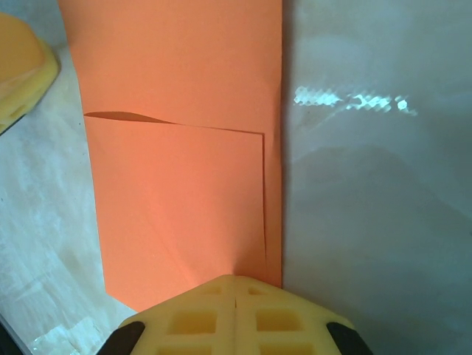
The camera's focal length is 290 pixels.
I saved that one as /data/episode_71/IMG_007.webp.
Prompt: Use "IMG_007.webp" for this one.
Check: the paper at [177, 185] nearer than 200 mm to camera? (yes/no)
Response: Yes

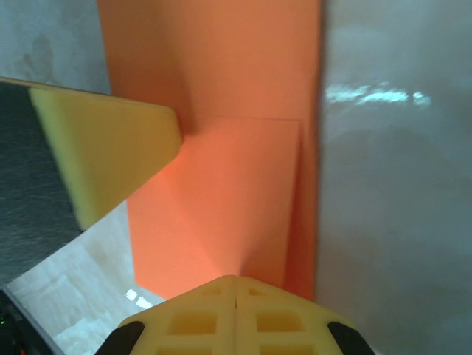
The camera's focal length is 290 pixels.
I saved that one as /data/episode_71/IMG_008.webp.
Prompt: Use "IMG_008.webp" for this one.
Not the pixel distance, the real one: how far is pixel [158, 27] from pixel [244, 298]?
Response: 91 mm

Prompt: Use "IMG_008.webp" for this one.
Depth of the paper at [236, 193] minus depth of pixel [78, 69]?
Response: -39 mm

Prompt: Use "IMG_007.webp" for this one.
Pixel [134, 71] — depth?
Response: 91 mm

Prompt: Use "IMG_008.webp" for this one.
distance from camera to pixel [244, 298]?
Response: 74 mm

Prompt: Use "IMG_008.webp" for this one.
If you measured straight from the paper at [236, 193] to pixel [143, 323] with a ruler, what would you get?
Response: 49 mm

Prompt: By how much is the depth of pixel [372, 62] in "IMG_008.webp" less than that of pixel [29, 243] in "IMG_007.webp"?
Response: 146 mm

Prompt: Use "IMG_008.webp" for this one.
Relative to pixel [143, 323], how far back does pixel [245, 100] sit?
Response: 24 mm

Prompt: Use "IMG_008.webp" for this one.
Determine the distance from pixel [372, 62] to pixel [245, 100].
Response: 36 mm

